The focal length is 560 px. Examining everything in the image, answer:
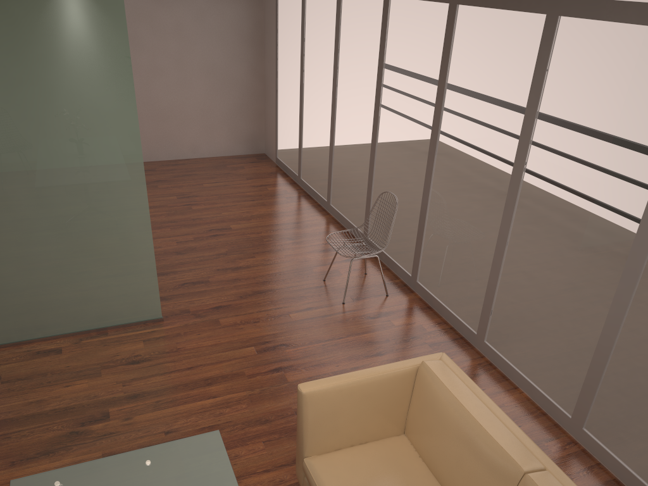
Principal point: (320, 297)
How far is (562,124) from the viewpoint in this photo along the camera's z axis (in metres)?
3.31

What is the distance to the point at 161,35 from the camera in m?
7.61

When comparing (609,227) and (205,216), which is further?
(205,216)

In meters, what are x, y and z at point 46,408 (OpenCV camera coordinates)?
(-1.80, 0.73, 3.67)

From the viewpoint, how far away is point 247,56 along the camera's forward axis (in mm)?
8162

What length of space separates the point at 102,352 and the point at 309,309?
1.72 metres

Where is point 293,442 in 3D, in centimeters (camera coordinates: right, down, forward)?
(-16, 91, 351)

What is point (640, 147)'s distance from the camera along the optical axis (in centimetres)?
287

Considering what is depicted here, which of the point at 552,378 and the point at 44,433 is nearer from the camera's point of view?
the point at 44,433

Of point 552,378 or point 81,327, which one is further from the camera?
point 81,327

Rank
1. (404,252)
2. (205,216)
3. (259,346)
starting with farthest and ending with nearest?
(205,216) > (404,252) > (259,346)

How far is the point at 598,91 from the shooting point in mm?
3048

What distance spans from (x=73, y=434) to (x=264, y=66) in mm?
6465

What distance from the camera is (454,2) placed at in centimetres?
403

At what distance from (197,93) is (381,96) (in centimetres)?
391

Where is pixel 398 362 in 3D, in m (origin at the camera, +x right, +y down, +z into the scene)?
(0.42, 0.34, 2.94)

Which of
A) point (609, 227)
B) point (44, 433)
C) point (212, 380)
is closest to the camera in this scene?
point (609, 227)

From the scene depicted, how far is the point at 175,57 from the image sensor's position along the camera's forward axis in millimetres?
7811

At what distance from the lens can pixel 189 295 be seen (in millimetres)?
5002

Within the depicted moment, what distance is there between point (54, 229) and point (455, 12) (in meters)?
3.27

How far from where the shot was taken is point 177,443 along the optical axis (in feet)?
8.83

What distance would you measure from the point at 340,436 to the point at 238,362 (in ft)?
4.90

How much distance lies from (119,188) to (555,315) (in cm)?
311
